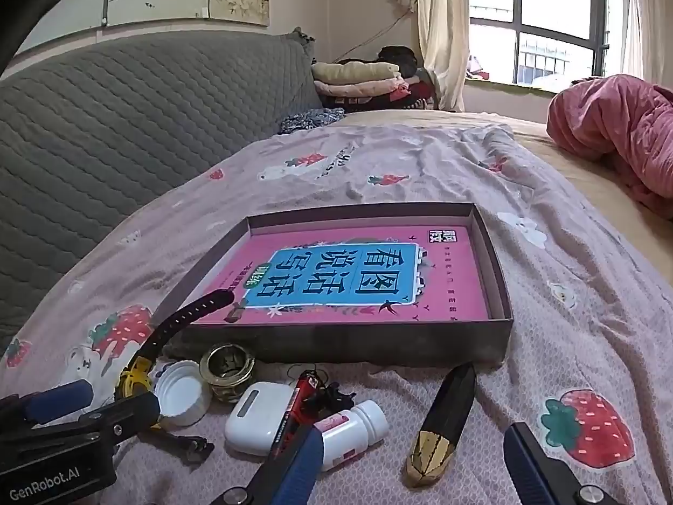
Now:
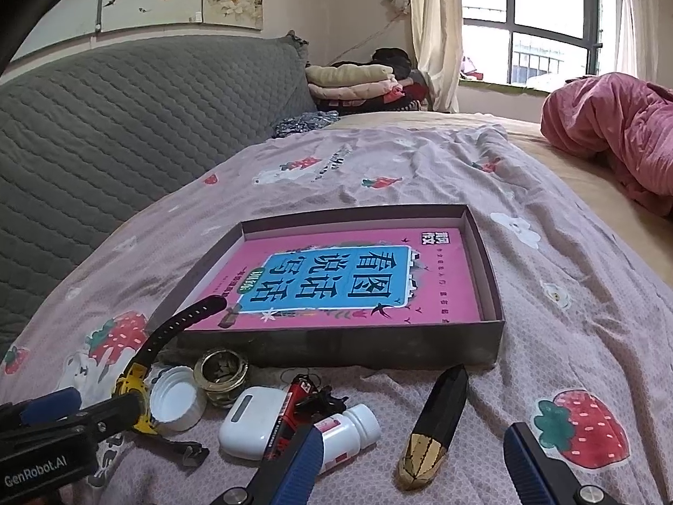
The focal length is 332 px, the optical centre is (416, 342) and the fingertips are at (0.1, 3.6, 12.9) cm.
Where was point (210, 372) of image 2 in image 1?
[216, 367]
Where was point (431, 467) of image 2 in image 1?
[440, 464]
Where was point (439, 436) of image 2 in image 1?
[448, 434]
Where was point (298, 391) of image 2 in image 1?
[306, 387]
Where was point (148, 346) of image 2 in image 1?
[153, 340]
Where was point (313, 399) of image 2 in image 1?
[320, 395]
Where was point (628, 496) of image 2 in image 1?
[632, 496]
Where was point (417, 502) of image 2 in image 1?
[425, 499]
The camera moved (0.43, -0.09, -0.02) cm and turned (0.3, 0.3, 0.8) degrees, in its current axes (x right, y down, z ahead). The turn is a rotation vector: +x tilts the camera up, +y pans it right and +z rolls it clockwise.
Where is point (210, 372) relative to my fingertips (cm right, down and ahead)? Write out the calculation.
Match in image 1: (216, 367)
Lens distortion: too large to triangulate
Estimated depth ≈ 21.1 cm
Right of the camera ≈ -15.3 cm
Down from the camera ≈ 2.2 cm
Offset = (right, down, depth) - fingertips = (-15.3, 2.2, 21.1) - (0.1, 3.6, 12.9) = (-15.4, -1.4, 8.2) cm
Between the fingers? no
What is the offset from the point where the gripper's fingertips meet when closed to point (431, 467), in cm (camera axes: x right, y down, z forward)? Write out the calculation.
Match in image 1: (440, 464)
Lens distortion: small
Without the rotation = (440, 464) rotated by (-0.3, -0.3, -0.8) degrees = (440, 466)
Parallax in x = 440 - 431 = 9 px, too small to triangulate
Estimated depth ≈ 17.0 cm
Right of the camera ≈ 0.9 cm
Down from the camera ≈ 6.7 cm
Offset = (right, down, depth) - fingertips = (0.9, 6.7, 17.0) - (0.1, 3.6, 12.9) = (0.8, 3.1, 4.1) cm
Between the fingers? no
